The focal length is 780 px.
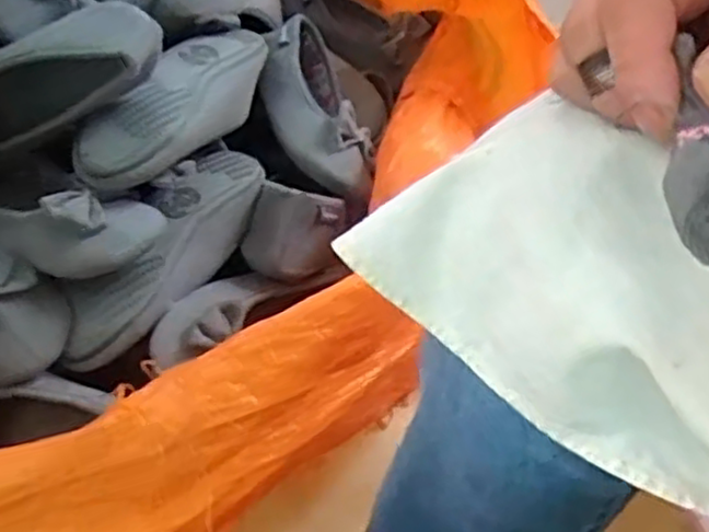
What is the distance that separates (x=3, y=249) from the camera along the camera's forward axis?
1.867 feet

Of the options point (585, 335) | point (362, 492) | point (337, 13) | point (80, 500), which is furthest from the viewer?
point (337, 13)

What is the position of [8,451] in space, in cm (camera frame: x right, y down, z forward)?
(-19.7, 10.6, 42.8)

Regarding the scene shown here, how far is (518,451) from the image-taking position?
1.092 ft

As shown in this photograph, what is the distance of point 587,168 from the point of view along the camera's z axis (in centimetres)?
27.3

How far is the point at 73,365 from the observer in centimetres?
58.8

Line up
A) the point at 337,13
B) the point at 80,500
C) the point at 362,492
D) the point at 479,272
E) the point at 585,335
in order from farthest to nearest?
1. the point at 337,13
2. the point at 362,492
3. the point at 80,500
4. the point at 479,272
5. the point at 585,335

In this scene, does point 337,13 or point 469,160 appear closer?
point 469,160

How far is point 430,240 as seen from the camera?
0.992 ft

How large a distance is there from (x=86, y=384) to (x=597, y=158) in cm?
44.7

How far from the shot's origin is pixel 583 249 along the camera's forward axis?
0.27 metres

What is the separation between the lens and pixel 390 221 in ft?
1.01

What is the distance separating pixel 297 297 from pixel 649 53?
45.9 cm

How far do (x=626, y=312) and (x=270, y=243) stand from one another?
0.42m

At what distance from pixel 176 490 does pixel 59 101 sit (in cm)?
34.8

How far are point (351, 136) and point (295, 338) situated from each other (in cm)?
29.4

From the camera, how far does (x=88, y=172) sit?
58.8 centimetres

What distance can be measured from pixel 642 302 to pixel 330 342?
256 mm

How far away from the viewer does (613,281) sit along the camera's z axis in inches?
10.27

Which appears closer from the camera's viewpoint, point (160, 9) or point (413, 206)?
point (413, 206)

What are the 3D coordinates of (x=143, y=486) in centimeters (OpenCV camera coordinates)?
(-11.8, 12.4, 43.0)

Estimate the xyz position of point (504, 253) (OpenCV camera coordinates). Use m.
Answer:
(0.052, -0.005, 0.279)
